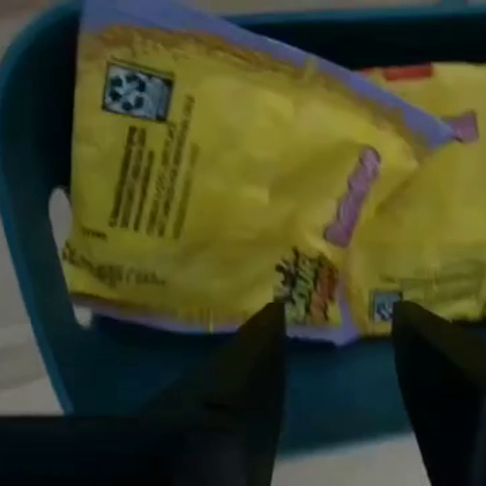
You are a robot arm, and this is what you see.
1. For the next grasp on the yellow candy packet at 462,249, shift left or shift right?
right
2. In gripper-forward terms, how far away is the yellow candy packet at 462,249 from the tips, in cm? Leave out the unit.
1.7
